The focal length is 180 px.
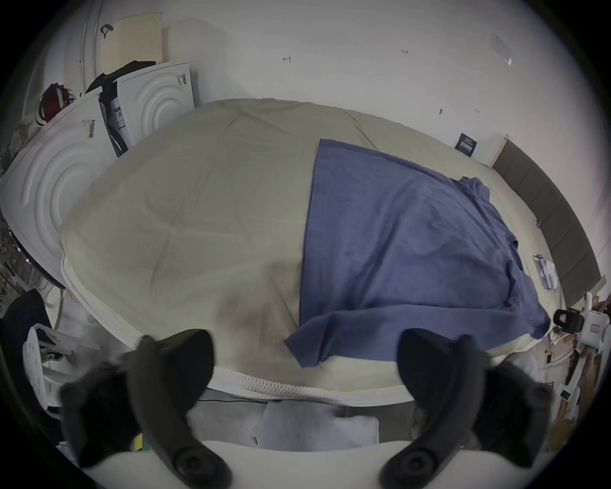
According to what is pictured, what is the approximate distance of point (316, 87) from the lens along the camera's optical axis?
0.795 meters

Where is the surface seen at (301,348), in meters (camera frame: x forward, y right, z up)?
(0.165, -0.005, -0.104)

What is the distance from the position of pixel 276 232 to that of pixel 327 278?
0.307ft

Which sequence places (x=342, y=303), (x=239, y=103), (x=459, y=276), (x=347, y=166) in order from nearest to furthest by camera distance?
(x=342, y=303)
(x=459, y=276)
(x=347, y=166)
(x=239, y=103)

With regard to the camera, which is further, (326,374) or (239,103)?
(239,103)

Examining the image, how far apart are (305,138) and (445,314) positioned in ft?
1.621

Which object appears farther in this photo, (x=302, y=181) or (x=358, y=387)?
(x=302, y=181)

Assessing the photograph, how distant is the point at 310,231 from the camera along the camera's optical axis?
0.253 m

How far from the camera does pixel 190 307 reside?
6.88 inches

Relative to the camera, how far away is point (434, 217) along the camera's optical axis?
30.7 centimetres

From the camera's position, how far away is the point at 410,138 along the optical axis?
61.8 centimetres

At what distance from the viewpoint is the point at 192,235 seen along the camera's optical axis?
0.755 feet

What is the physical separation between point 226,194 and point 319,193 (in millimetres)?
160

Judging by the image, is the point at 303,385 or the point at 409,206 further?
the point at 409,206

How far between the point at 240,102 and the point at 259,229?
86.8 centimetres

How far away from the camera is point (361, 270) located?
0.741 feet

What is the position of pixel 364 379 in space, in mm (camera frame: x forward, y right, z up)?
(152, 63, -142)

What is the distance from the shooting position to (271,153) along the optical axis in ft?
1.216

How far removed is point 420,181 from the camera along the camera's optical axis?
382 millimetres

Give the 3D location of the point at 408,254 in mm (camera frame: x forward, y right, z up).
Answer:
(245, 154, -15)

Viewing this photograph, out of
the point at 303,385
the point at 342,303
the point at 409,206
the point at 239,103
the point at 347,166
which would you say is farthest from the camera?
the point at 239,103

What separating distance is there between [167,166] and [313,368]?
0.501m

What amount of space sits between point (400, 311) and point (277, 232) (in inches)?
7.48
